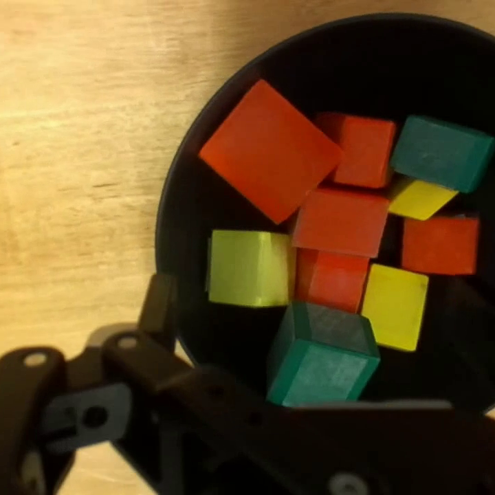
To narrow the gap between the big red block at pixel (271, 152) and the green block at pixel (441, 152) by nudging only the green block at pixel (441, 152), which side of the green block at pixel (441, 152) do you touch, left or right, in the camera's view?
Right.
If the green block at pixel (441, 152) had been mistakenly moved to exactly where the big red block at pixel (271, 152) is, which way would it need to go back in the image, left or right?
Right.
